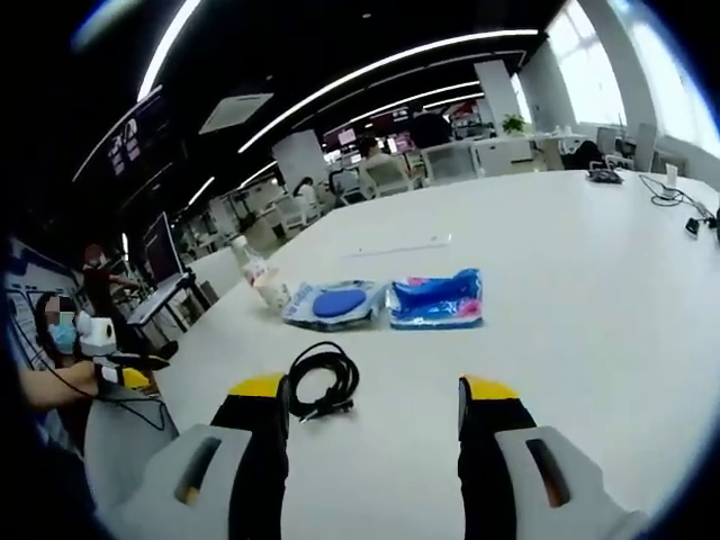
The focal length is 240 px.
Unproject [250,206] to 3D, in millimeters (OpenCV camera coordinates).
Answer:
(-2887, -1632, 5013)

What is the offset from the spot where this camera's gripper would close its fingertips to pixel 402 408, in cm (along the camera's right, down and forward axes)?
(2.1, 8.3, 8.7)

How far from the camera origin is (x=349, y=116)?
4.804m

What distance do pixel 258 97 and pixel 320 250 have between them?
3.223 m

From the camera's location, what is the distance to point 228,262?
6.465 ft

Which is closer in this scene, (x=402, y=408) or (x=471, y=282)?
(x=402, y=408)

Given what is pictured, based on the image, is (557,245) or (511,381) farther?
(557,245)

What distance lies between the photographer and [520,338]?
22.9cm

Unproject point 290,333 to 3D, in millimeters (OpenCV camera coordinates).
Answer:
(-145, 107, 404)

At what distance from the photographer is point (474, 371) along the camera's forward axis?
0.724 feet

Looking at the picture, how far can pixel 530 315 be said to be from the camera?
24.7cm

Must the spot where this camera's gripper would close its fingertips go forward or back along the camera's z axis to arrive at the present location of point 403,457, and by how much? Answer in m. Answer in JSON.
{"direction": "forward", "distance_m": 0.039}

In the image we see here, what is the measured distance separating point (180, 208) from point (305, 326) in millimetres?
5908

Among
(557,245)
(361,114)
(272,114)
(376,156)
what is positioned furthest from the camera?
(361,114)

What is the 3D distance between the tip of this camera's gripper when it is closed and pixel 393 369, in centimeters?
15.0

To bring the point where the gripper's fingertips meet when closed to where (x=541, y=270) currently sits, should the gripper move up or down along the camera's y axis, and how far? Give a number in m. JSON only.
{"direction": "up", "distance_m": 0.061}

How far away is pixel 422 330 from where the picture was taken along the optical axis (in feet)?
0.999

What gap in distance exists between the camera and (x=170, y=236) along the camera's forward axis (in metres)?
0.589

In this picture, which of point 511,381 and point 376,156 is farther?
point 376,156

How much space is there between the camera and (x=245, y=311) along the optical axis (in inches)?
22.19

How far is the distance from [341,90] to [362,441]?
19.173 ft

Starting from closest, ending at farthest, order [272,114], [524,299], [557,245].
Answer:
[524,299], [557,245], [272,114]

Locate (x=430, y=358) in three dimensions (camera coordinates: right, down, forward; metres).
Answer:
(0.070, 0.099, 0.261)

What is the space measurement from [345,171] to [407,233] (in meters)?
3.085

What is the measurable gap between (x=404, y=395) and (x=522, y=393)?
4.91 inches

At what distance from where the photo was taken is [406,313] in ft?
1.077

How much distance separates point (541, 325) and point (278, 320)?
46.3 cm
